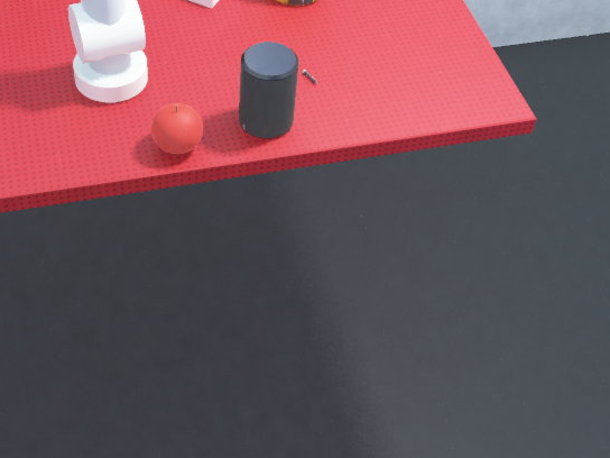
Q1. Find the depth of the can located at [267, 89]. I need it in feet.
A1. The camera is 4.0 ft from the can located at [267, 89].

Q2. Report the depth value at the spot at pixel [56, 6]. I need it in feet.
A2. Approximately 4.7 ft.

Q3. Distance of the spot at pixel [111, 49] from the lens? I need it in feet.
A3. About 4.1 ft from the camera.

